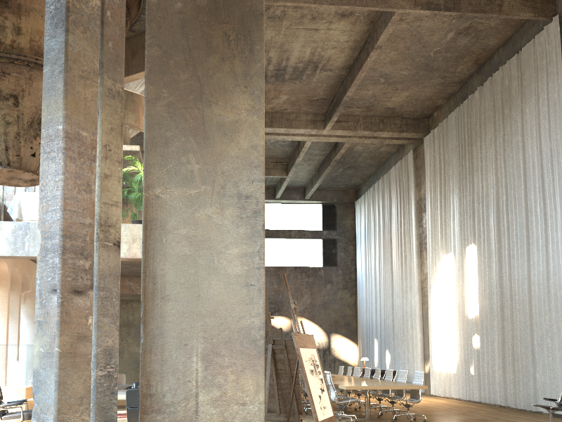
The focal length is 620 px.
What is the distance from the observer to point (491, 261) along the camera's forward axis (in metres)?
16.5

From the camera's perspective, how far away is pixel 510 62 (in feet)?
53.4

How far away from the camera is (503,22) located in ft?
52.5

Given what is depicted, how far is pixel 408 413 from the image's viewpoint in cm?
1217

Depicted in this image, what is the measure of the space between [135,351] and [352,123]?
14185 mm

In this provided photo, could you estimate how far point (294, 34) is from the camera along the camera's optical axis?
1631 cm

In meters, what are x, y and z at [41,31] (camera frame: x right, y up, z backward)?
(-2.89, 2.14, -7.66)

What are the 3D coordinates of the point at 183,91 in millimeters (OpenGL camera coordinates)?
(-891, 1079, -5790)

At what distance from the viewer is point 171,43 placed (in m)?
5.88

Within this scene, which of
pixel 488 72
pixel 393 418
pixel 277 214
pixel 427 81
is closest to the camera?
pixel 393 418

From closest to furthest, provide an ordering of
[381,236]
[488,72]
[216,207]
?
[216,207]
[488,72]
[381,236]

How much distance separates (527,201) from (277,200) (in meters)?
16.2

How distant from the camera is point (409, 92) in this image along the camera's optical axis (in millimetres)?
19818

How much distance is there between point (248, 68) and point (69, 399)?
3.35 metres

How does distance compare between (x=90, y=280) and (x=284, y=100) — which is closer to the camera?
(x=90, y=280)

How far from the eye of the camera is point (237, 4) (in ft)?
19.9

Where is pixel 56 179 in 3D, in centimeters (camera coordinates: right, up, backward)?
(-171, 24, -471)

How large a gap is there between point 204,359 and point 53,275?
150cm

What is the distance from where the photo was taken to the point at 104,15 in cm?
701

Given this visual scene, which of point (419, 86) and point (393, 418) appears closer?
point (393, 418)

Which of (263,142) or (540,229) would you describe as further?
(540,229)

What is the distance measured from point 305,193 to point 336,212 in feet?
6.39

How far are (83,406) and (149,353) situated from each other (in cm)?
85
